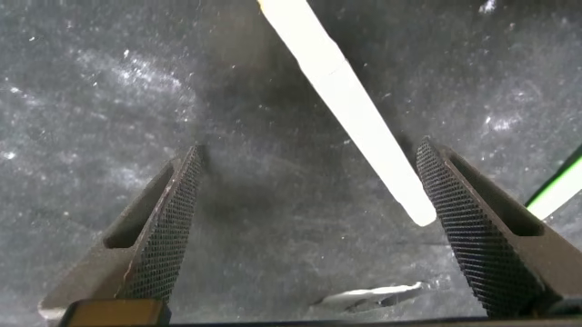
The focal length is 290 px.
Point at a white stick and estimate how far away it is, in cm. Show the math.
Position in the image: (324, 64)
Endpoints: (336, 116), (367, 95)
Span in pixels = sqrt((367 - 336)^2 + (116 - 95)^2) = 37 px
True span ≈ 1.6 cm
Depth = focal length * true span / span in pixels = 290 * 1.6 / 37 = 12.5 cm
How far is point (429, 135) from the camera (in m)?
0.15
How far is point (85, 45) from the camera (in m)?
0.10
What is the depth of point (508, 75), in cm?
13.9
